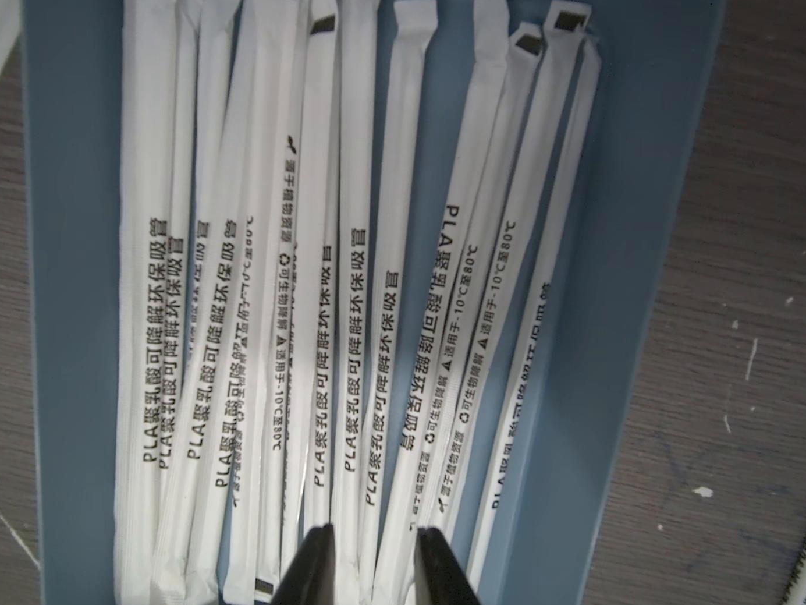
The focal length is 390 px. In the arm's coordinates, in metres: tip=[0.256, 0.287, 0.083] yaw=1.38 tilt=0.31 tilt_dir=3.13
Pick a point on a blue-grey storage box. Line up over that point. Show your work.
Blue-grey storage box: pixel (656, 10)
Where the gripper would land: (397, 432)
Error right in the image ≈ 0.076 m
Error up in the image ≈ 0.134 m
Image right, in the arm's axes = (cos(yaw), sin(yaw)) = (cos(1.38), sin(1.38)) = (0.190, 0.982)
Image up, in the arm's axes = (-sin(yaw), cos(yaw)) = (-0.982, 0.190)
Move = error right × image right + error up × image up = 0.076 × (0.190, 0.982) + 0.134 × (-0.982, 0.190) = (-0.117, 0.100) m
Goal = tip + move = (0.256, 0.287) + (-0.117, 0.100) = (0.139, 0.387) m
Distance to move = √((-0.117)² + 0.100²) = 0.154 m
Lined up before moving (within 0.02 m)? 0.154 ≥ 0.02, so no
